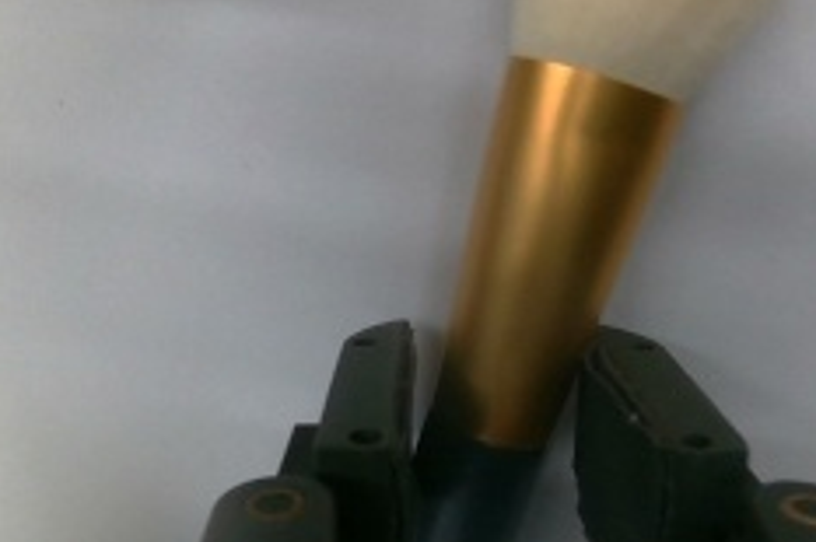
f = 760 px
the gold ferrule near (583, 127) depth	2.9 in
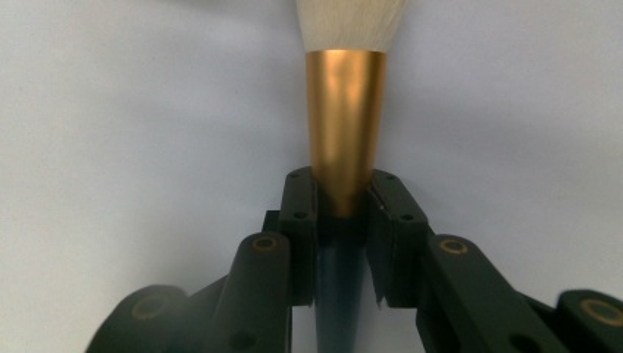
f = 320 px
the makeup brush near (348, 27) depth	2.7 in
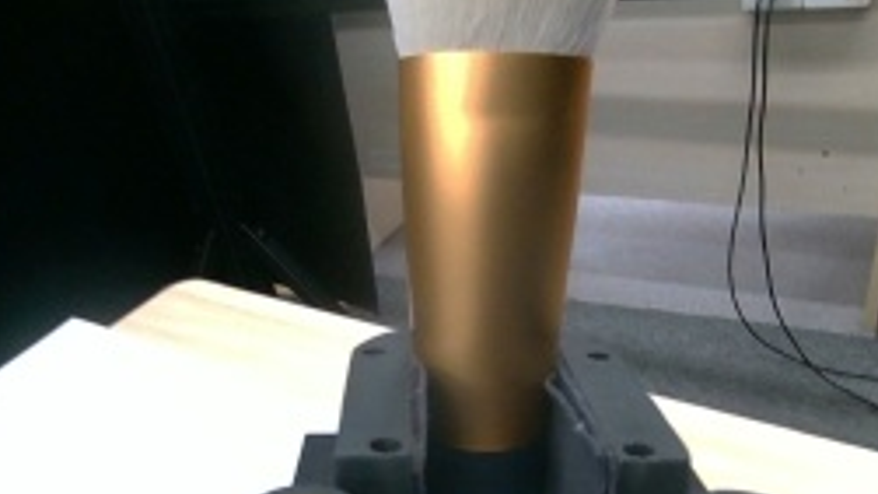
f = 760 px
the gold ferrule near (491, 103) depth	2.8 in
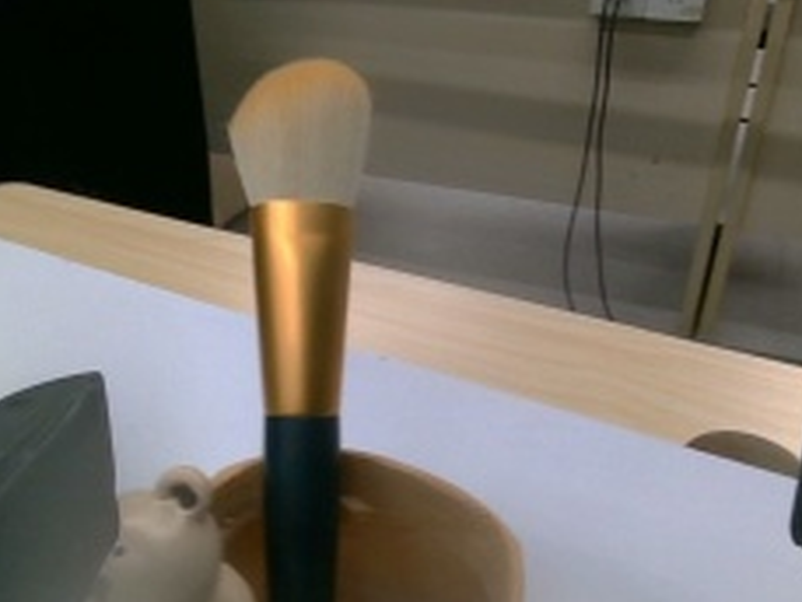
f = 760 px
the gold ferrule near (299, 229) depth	6.4 in
